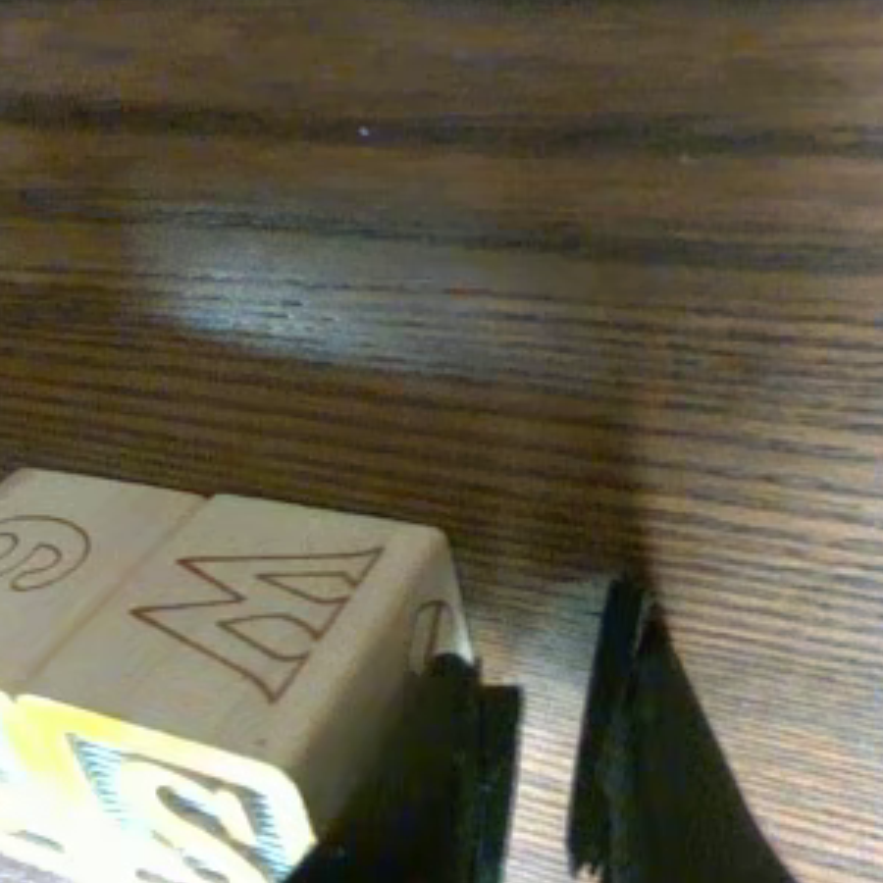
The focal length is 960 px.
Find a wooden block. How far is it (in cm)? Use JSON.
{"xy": [207, 710], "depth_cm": 8.2}
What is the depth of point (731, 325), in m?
0.076
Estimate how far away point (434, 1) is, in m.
0.073
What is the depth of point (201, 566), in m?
0.099
